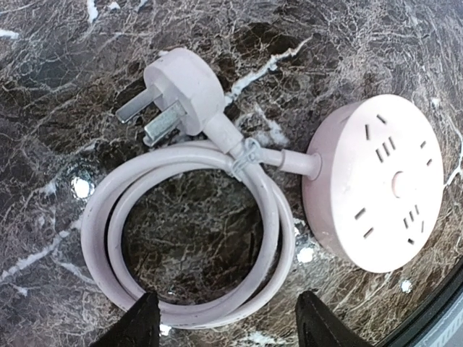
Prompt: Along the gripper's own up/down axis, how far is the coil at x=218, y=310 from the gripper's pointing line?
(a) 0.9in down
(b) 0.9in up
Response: a

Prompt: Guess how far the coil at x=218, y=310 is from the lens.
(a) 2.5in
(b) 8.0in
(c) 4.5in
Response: c

